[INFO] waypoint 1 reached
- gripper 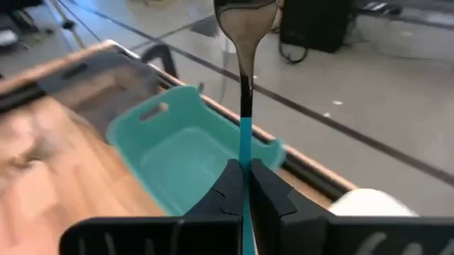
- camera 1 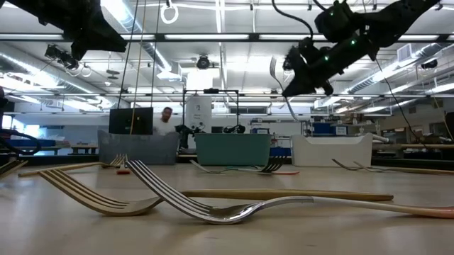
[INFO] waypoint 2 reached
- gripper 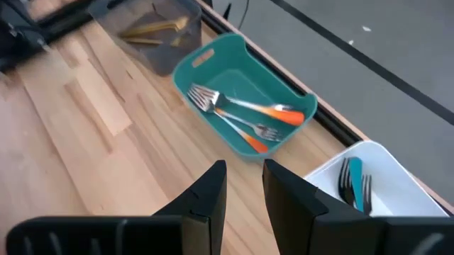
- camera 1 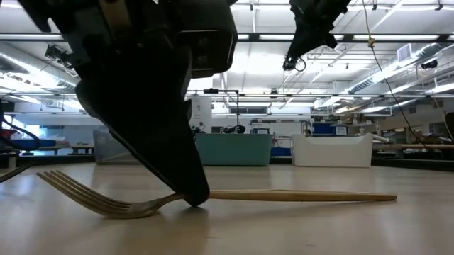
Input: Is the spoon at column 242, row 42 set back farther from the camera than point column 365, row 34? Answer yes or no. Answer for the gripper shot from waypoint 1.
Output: No
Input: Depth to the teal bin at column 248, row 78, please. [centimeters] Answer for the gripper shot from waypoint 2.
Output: Approximately 44 cm
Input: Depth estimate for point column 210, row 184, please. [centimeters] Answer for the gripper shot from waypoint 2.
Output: Approximately 8 cm
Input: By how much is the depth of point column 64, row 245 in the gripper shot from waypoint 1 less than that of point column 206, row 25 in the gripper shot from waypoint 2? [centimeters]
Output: 47 cm
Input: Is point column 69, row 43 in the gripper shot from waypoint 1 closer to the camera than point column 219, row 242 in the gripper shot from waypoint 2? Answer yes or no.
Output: No
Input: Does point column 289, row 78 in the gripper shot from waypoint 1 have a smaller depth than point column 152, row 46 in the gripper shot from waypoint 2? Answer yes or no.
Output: No
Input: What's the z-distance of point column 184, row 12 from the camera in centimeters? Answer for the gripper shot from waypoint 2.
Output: Approximately 46 cm
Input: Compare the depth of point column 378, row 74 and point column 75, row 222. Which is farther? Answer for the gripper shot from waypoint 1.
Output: Point column 378, row 74
